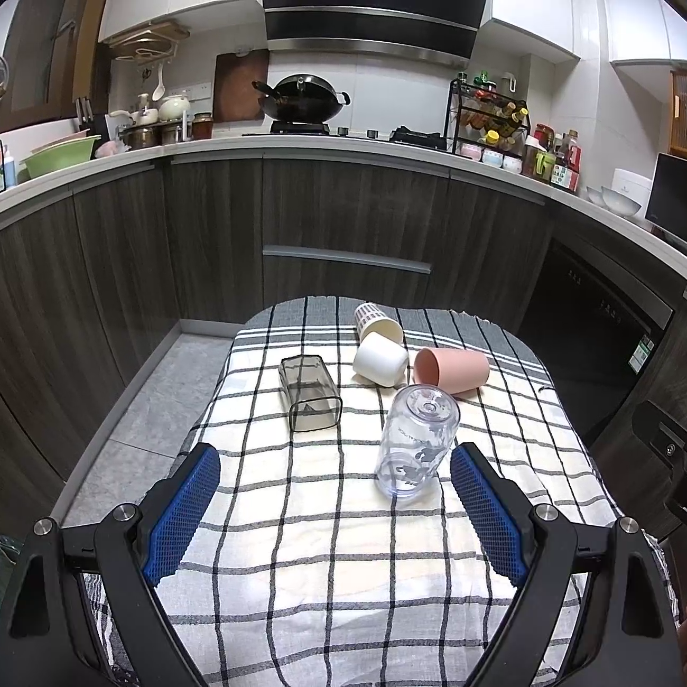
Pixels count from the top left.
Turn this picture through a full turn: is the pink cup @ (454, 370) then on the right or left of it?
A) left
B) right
B
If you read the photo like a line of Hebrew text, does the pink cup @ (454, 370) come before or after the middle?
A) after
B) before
B
